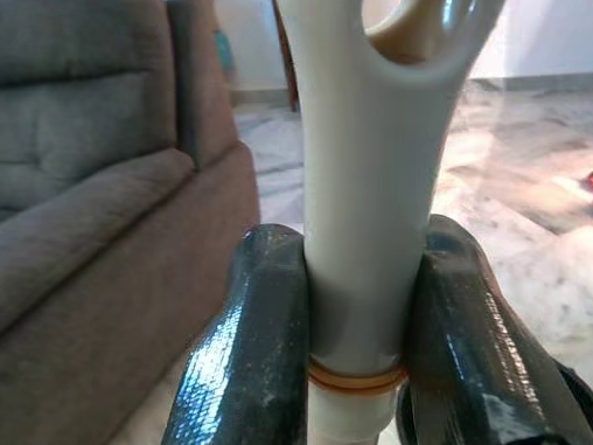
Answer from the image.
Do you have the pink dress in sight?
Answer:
No.
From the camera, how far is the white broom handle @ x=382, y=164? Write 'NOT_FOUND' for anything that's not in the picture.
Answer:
0.067 metres.
